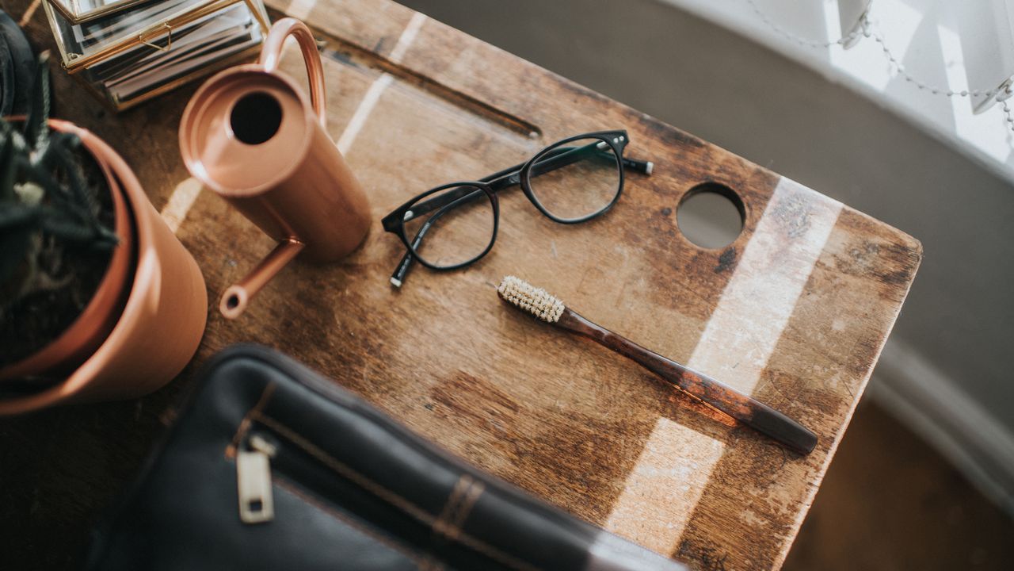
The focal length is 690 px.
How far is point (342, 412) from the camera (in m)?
0.29
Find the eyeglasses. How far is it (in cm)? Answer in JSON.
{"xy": [477, 203], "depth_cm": 39.0}
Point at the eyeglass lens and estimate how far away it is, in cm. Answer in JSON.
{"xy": [576, 178], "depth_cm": 39.3}
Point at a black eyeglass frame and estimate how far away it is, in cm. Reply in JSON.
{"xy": [501, 184], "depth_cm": 38.7}
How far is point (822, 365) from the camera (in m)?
0.36
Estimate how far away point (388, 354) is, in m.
0.37
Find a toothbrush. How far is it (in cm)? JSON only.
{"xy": [661, 367], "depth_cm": 35.4}
